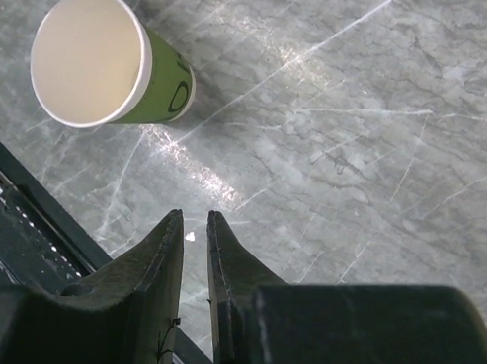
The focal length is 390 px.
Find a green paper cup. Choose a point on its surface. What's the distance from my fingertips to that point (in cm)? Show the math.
Where the fingertips would meet: at (195, 218), depth ≈ 14.9 cm
Green paper cup: at (101, 69), depth ≈ 28.7 cm
Ahead = object depth − fingertip depth = 28.7 − 14.9 = 13.8 cm
Right of the fingertips ≈ -7.4 cm
Down from the fingertips ≈ -9.3 cm
Distance = √(ahead² + right² + down²) = √(13.8² + (-7.4)² + (-9.3)²) = 18.2 cm
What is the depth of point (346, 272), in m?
0.29
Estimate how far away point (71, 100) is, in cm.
26.4
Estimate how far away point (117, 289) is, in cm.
7.6
